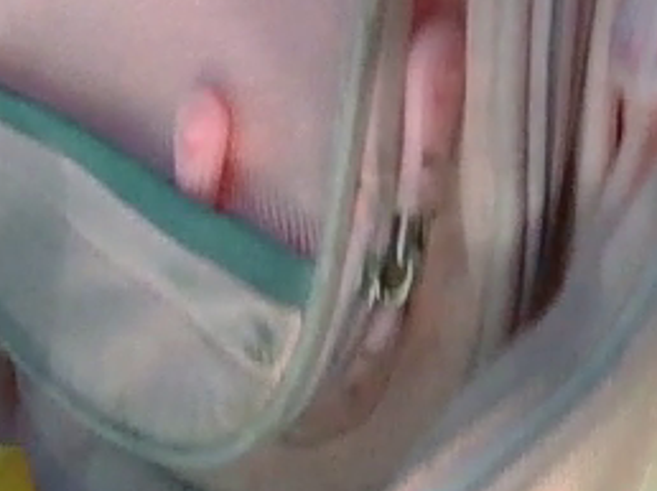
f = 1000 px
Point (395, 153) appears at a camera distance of 16 cm.
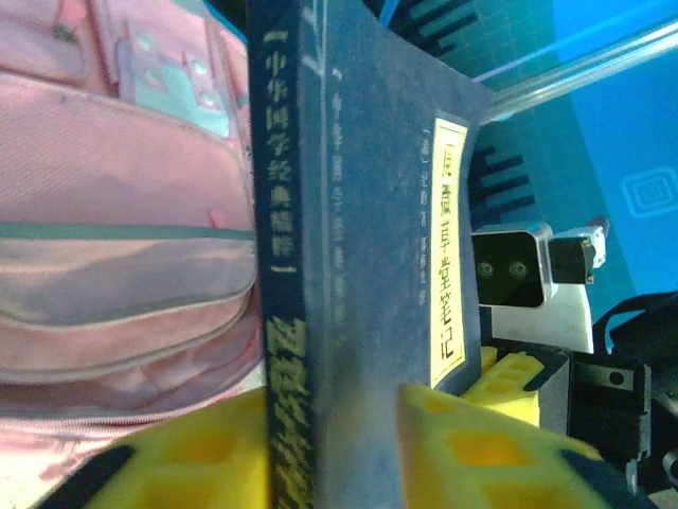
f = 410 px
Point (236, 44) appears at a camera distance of 46 cm.
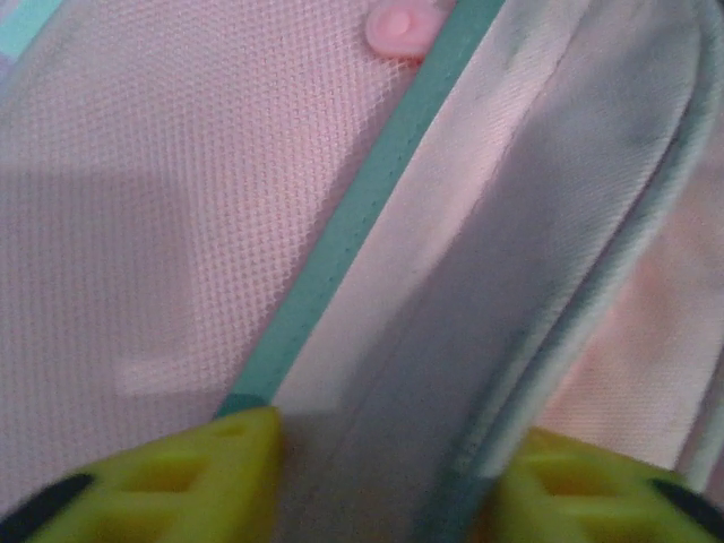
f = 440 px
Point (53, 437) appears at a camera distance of 9 cm.
